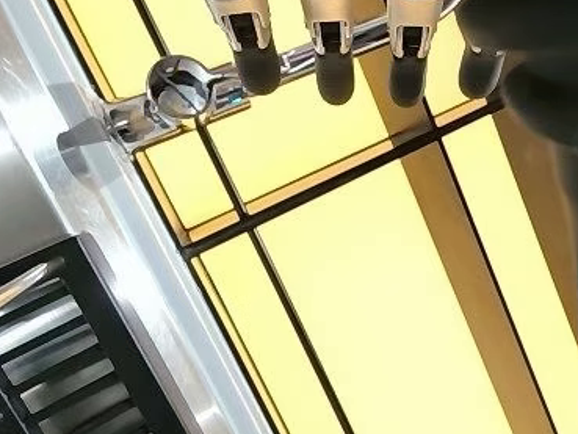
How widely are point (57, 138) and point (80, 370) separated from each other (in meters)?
0.177

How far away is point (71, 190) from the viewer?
40.5cm

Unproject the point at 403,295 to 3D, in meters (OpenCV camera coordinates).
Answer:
(0.184, 0.126, 0.774)

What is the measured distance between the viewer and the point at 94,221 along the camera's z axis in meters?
0.409

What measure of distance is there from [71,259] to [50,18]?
0.203 m

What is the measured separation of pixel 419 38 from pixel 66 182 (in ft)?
1.073

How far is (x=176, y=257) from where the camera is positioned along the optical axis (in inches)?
17.74

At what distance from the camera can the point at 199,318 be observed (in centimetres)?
45.4

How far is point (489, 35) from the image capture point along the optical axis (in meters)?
0.060

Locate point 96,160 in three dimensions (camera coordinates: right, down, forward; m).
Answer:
(-0.155, -0.047, 0.428)

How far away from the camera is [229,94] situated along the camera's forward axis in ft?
1.587

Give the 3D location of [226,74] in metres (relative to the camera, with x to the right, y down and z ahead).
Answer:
(-0.057, -0.132, 0.460)

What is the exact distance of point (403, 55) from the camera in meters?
0.170

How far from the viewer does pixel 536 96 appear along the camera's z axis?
59mm

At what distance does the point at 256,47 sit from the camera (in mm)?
162
